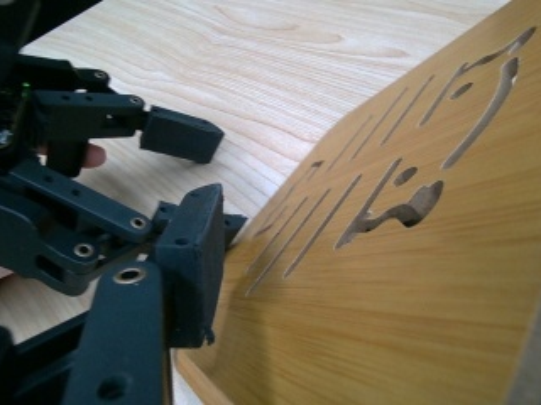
- Roughly how far is point column 310, row 105 from point column 60, row 43 in the actual scene? Tell me briefly.
- Around 278 millimetres.
- Camera-to-point column 171, row 90 range? Answer in a sentence.
- The camera is 263 millimetres from point column 171, row 90.
- Assess if point column 327, row 120 is at a larger distance from the camera than point column 51, row 208.
- Yep
- which of point column 141, row 223 and point column 83, row 100 does the camera see from farther away
Answer in a sentence.
- Point column 83, row 100 is further.
- depth from camera for point column 310, row 105
Tell me briefly.
- Around 223 millimetres.
- is point column 60, row 43 closer than 800 millimetres to the camera
- Yep
- Give an estimate of the distance between point column 51, row 208 and point column 141, row 223. Tell me briefly.
- 34 millimetres or so.
